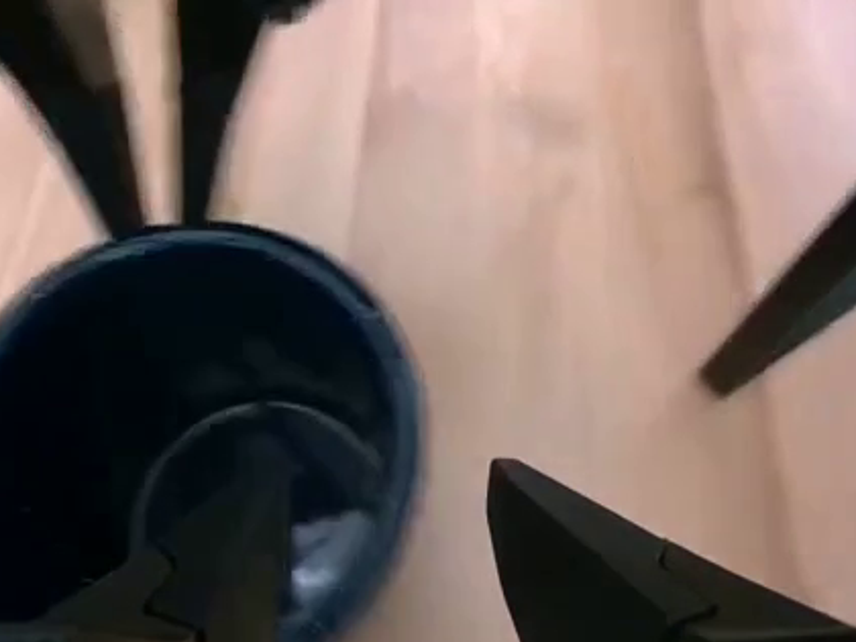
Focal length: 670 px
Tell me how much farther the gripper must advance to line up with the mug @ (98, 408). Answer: 6.5 cm
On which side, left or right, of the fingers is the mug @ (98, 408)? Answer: Left
